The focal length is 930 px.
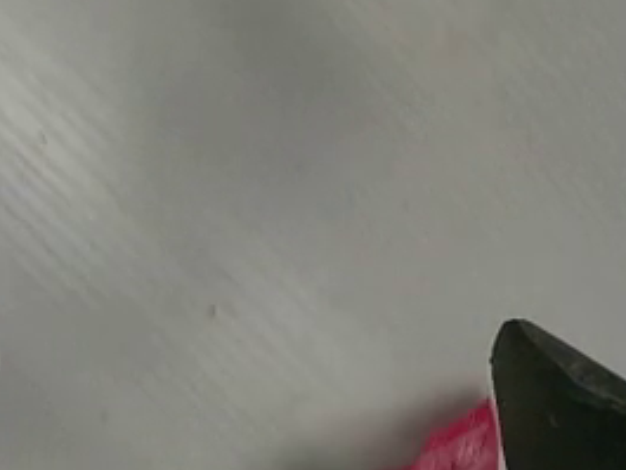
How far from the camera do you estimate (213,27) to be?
0.231 metres

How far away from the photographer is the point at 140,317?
25.1cm

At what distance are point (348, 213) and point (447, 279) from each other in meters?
0.033

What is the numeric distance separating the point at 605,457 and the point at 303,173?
151 mm

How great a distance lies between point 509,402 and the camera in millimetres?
140

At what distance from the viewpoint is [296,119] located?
0.238 metres

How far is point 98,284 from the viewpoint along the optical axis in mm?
248

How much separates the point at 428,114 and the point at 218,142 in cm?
5.5

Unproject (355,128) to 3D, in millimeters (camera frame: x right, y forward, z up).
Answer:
(11, 240, 27)

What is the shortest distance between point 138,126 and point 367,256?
69 mm

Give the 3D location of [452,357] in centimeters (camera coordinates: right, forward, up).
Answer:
(3.8, 25.8, -3.4)

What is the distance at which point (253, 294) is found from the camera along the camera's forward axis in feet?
0.821

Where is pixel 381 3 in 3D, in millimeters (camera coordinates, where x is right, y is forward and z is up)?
(17, 231, 58)

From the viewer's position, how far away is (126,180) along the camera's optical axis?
24.0 cm

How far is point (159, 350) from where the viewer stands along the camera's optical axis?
9.98 inches

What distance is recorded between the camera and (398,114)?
23.9 centimetres

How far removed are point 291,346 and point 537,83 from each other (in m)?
0.095

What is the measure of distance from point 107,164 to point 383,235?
7.5 cm
